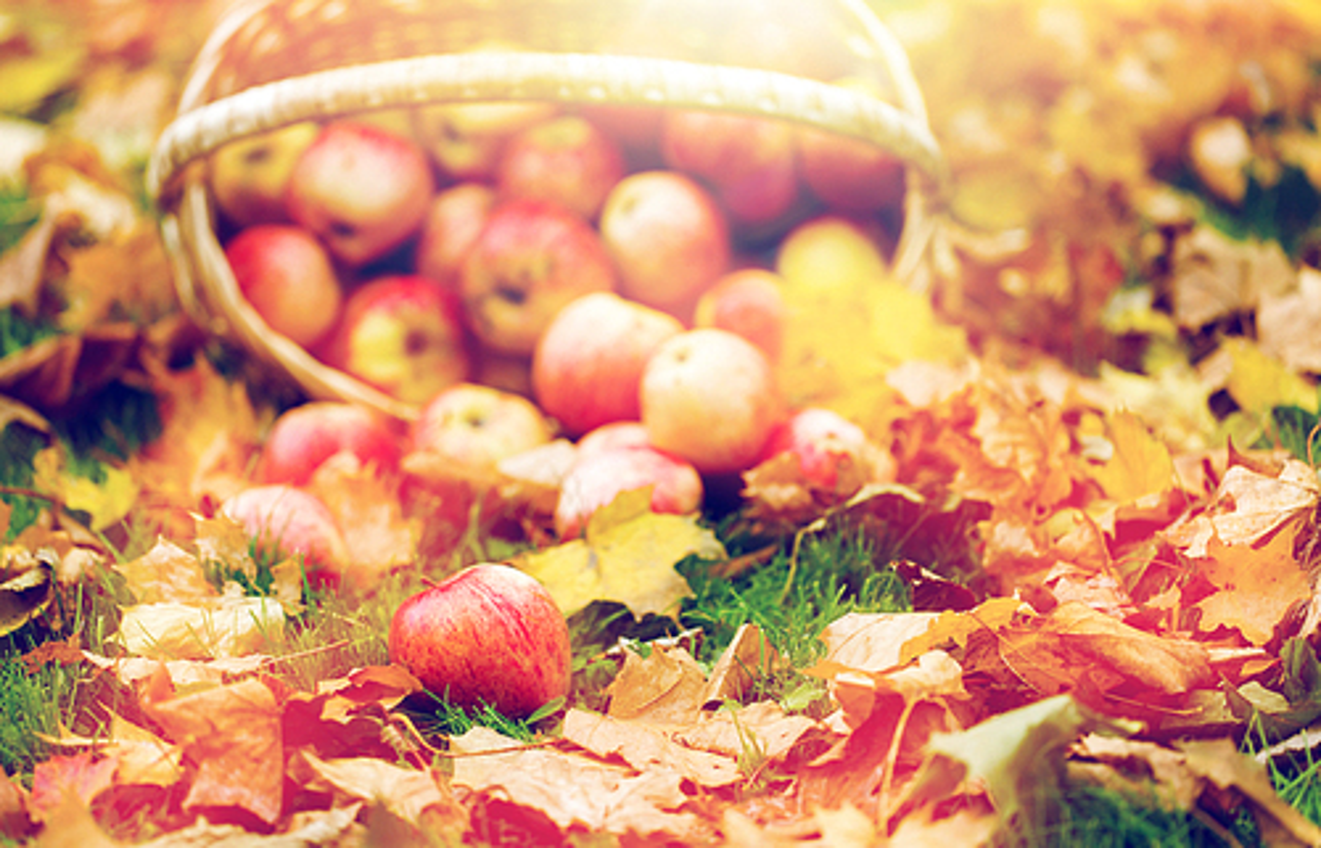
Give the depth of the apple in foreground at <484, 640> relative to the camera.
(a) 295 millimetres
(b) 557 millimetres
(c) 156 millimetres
b
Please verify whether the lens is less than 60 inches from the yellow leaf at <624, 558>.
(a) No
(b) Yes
b
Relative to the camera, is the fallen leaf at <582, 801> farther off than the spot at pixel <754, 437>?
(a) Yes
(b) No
b
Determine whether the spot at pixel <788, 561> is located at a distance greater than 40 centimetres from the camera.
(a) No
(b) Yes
b
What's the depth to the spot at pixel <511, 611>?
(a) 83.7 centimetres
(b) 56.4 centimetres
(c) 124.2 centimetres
b
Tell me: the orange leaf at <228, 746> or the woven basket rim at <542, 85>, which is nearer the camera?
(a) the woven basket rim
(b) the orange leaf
b
